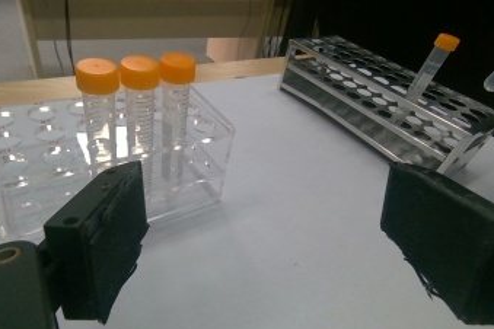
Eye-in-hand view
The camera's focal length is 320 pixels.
The cap seen at <96, 79> width?
2.0 centimeters
